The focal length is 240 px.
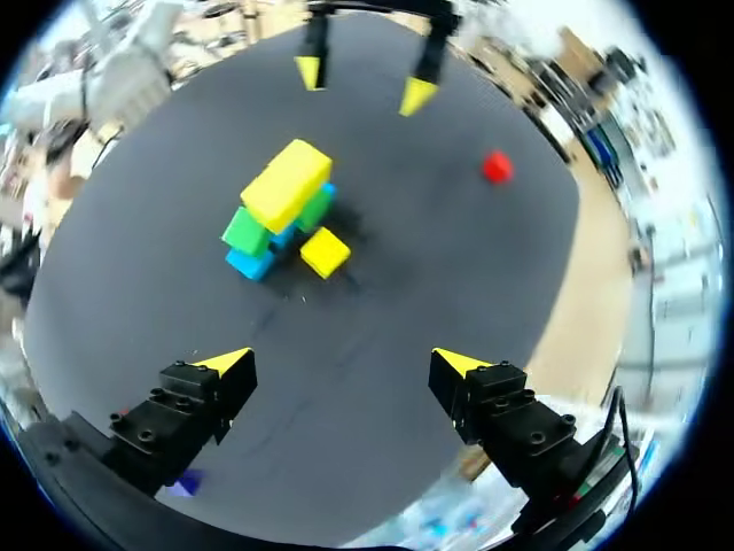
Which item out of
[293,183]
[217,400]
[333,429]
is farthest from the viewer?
[333,429]

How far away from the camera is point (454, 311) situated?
246mm

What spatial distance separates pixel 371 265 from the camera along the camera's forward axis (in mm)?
240

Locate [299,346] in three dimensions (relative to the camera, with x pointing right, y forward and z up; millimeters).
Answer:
(-48, 217, -74)

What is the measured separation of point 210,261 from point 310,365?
0.143m

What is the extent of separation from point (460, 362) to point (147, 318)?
289 mm

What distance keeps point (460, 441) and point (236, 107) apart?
20.49 inches

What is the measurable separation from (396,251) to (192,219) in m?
0.223

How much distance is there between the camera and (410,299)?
9.47 inches

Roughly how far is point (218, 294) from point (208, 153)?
0.563 feet

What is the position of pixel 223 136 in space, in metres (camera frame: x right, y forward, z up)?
(-0.159, 0.239, 0.164)

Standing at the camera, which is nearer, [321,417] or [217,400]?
[217,400]

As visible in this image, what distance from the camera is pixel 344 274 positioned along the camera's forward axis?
0.770 feet

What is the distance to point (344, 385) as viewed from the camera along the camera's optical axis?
0.217m

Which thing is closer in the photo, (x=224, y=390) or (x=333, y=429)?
(x=224, y=390)

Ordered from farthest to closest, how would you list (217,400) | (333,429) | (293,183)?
(333,429), (293,183), (217,400)

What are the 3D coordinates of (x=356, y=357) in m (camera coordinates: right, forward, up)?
(0.005, 0.223, -0.087)

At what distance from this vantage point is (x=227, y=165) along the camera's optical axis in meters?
0.234

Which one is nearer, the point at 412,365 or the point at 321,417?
the point at 321,417

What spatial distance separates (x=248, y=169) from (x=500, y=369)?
27.8 cm

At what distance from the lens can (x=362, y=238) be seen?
244 millimetres

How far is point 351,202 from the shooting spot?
0.249m

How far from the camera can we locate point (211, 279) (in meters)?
0.213
